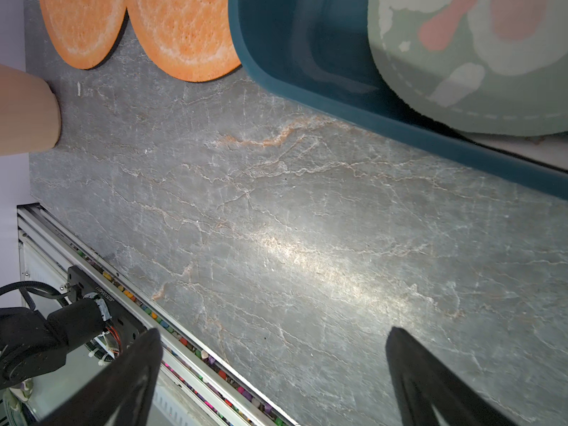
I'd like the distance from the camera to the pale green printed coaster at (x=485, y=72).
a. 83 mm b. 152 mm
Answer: b. 152 mm
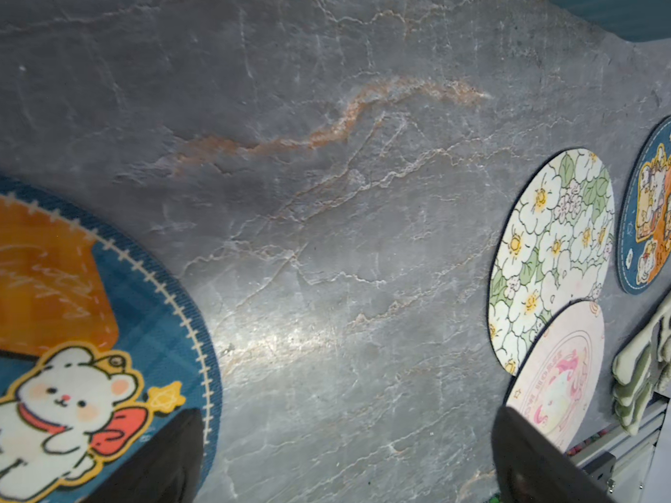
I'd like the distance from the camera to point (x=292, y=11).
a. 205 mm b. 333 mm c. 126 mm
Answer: c. 126 mm
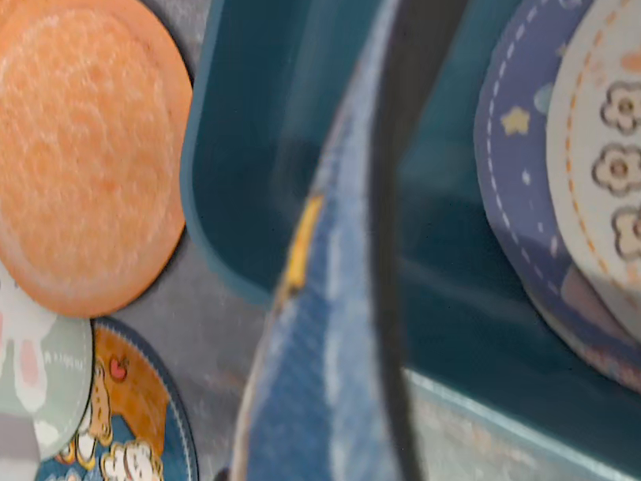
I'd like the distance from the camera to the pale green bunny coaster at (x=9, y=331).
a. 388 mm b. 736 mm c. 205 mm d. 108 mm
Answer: a. 388 mm
